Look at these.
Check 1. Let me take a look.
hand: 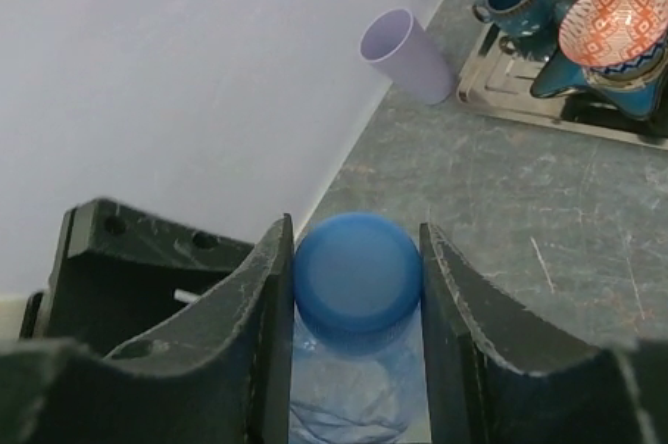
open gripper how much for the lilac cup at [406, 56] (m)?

0.075 m

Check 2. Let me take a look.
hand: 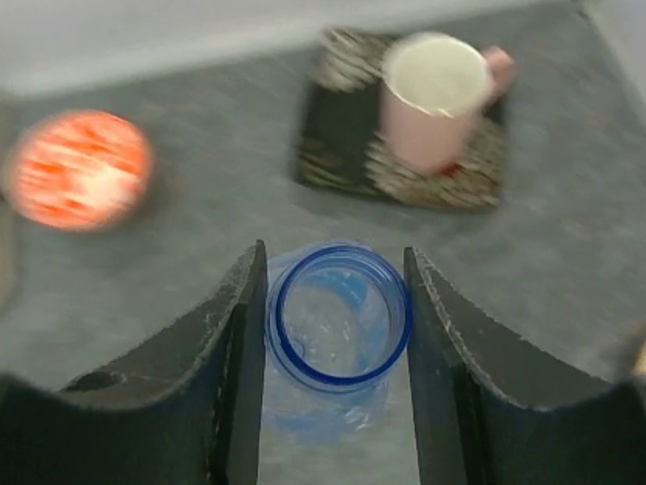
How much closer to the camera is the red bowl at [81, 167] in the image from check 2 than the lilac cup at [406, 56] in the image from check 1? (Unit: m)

0.170 m

